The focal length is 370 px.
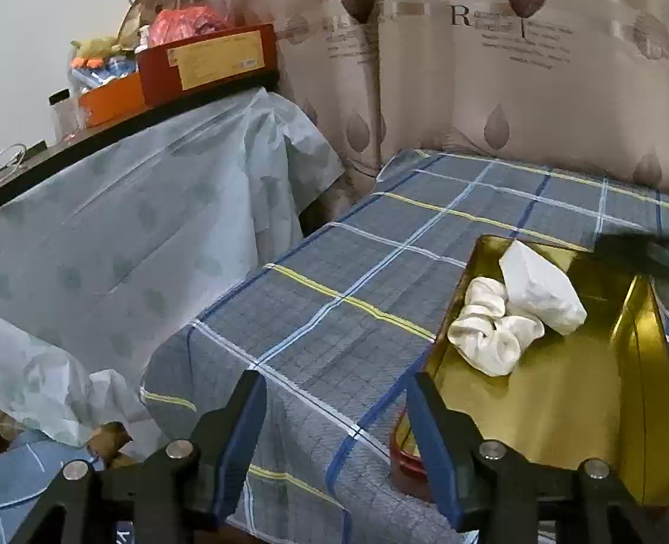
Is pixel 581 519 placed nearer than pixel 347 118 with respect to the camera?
Yes

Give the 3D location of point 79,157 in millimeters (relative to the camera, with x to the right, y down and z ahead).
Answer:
(-479, -218, 541)

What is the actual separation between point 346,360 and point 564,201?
0.416 meters

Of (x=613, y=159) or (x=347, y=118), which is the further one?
(x=347, y=118)

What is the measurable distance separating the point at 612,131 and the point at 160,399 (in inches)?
30.14

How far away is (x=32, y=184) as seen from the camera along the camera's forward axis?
481 millimetres

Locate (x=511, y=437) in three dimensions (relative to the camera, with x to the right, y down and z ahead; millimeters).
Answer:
(121, 112, 209)

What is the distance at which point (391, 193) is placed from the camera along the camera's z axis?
0.541 m

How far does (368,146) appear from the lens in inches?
27.14

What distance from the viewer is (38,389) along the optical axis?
0.468m

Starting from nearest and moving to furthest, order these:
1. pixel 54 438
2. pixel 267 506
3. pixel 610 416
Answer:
pixel 610 416 < pixel 267 506 < pixel 54 438

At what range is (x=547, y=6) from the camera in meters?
0.367

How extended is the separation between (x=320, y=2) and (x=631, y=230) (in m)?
0.641

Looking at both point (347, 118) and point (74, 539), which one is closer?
point (74, 539)

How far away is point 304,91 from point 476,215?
1.939ft

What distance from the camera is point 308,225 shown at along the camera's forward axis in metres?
1.080

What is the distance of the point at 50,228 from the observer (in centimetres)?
52.7

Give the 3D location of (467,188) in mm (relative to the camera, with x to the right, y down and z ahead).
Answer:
(206, -130, 530)

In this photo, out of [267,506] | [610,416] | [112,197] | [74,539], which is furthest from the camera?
[112,197]

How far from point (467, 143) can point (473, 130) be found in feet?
0.102

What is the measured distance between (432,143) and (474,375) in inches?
22.19

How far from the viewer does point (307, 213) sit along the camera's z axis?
107.6 centimetres

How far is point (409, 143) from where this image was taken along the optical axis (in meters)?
0.687
